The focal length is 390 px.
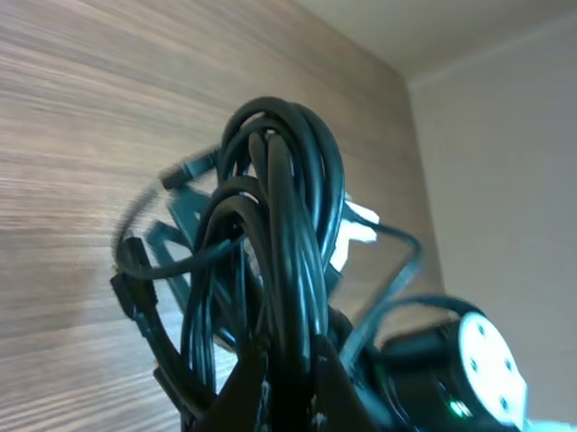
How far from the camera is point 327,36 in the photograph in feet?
2.31

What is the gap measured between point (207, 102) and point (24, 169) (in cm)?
21.5

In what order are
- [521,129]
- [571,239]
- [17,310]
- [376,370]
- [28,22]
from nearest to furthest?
[376,370] < [17,310] < [28,22] < [571,239] < [521,129]

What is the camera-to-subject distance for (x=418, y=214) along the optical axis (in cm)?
86.0

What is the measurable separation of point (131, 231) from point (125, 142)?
0.284 ft

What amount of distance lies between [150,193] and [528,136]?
774 millimetres

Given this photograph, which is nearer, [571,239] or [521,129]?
[571,239]

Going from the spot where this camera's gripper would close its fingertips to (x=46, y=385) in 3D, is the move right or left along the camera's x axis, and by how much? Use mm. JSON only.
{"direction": "left", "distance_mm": 179}

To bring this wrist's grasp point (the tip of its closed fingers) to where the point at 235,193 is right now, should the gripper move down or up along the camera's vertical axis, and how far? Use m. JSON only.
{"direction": "up", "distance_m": 0.041}

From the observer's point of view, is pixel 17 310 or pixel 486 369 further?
pixel 17 310

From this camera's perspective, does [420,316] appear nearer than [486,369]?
No

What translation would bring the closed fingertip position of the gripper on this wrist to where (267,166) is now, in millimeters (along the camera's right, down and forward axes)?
(-6, -48, 18)

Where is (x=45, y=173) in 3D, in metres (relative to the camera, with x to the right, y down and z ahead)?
(-0.197, -0.035, 0.315)

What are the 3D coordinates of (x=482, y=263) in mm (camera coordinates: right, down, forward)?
(427, 104, 850)

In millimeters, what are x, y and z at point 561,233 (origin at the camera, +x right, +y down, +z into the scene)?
(539, 34, 756)

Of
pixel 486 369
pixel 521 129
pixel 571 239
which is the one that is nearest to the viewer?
pixel 486 369

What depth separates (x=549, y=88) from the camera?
778 millimetres

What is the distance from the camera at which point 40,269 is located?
29.8cm

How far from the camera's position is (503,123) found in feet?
2.73

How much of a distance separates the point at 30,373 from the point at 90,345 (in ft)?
0.14

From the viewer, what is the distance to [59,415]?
0.29 meters

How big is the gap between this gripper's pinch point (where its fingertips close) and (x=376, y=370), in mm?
162

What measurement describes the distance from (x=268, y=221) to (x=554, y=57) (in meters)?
0.92

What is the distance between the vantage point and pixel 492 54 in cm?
85.0

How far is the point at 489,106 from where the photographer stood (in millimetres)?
852

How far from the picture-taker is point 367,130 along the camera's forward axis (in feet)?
2.47

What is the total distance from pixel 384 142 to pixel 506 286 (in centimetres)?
40.2
